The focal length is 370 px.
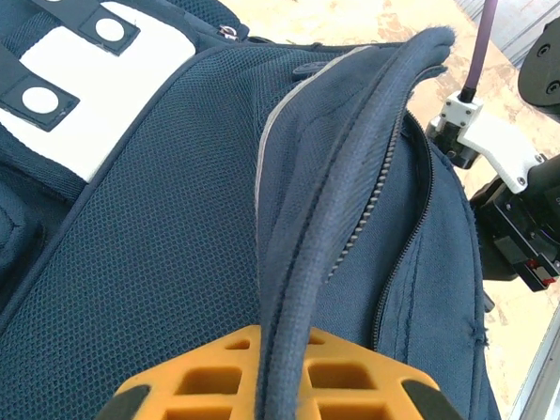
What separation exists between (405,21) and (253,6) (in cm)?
22.9

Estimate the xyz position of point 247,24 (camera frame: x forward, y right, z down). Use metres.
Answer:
(0.356, -0.032, -0.183)

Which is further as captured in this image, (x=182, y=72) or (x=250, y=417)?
(x=182, y=72)

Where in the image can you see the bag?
[160, 264]

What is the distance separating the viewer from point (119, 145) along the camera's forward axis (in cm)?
15.5

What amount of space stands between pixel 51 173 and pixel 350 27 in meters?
0.383

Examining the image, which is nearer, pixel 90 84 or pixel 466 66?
pixel 90 84

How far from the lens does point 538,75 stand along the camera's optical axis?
180mm

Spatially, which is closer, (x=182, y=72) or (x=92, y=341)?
(x=92, y=341)

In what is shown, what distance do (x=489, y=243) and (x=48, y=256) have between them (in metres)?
0.258

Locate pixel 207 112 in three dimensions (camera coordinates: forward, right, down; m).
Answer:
(0.176, -0.035, -0.047)

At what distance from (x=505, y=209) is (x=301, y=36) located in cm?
26.5

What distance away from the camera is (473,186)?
1.305ft

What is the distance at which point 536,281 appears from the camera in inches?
9.46

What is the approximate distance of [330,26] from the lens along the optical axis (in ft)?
1.351

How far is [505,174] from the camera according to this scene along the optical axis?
0.793ft

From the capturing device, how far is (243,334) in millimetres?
83

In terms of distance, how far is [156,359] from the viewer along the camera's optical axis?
0.122m
